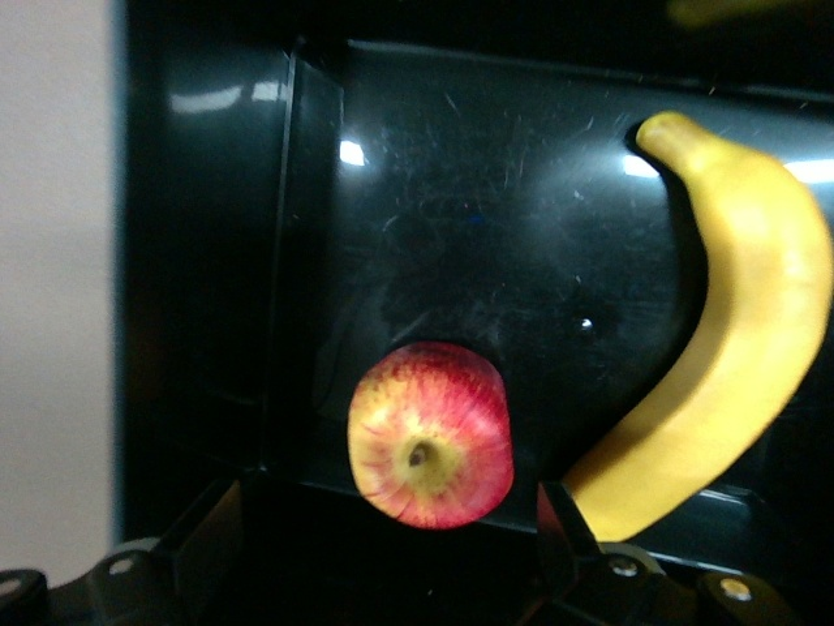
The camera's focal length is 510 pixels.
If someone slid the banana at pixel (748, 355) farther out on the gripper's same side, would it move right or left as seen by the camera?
right
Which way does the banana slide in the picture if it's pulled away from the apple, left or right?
right
